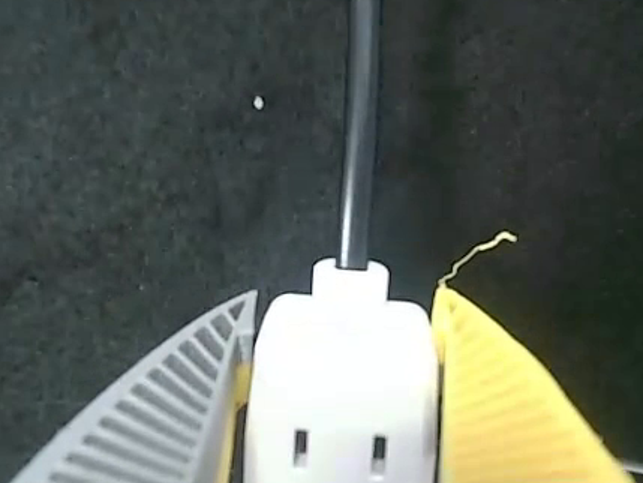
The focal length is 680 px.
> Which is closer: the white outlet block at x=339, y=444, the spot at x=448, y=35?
The white outlet block at x=339, y=444.
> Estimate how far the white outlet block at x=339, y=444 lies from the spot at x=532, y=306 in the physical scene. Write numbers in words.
Fifty-six millimetres.
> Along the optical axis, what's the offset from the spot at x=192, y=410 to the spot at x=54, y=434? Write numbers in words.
Fifty-four millimetres.
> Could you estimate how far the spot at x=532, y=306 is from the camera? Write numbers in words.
One hundred forty-one millimetres.
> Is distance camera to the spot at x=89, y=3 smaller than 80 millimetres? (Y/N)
N.
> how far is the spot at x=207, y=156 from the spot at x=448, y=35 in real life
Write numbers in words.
Fifty-three millimetres.
